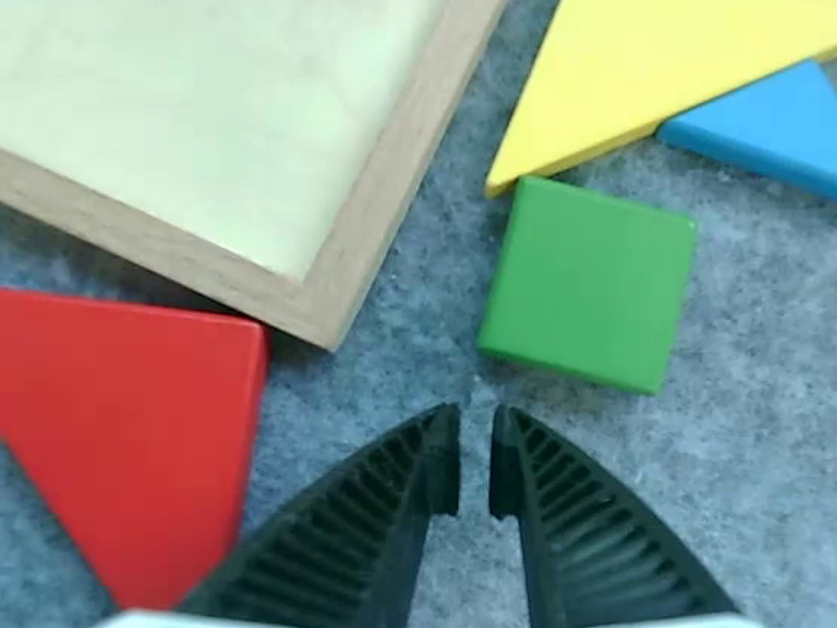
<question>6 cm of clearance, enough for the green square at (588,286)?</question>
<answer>Yes.</answer>
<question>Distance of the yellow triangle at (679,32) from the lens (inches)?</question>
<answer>Roughly 5.3 in.</answer>
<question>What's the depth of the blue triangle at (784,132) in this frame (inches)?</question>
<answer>Roughly 5.2 in.</answer>
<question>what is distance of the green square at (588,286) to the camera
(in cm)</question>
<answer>Roughly 12.5 cm.</answer>
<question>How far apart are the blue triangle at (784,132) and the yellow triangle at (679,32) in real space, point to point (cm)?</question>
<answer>Roughly 2.8 cm.</answer>
